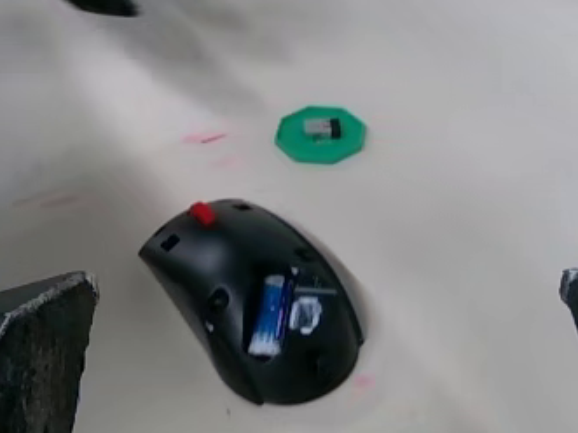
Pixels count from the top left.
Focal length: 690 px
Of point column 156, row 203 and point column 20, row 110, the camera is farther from point column 20, row 110.
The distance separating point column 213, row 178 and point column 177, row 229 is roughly 6 cm.
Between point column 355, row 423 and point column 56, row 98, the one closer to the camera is point column 355, row 423.
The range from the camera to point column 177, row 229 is 29 cm.
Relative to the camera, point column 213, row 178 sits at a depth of 35 cm.
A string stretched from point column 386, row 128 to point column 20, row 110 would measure 22 cm.
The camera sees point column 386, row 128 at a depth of 37 cm.
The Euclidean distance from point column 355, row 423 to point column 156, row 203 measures 16 cm.
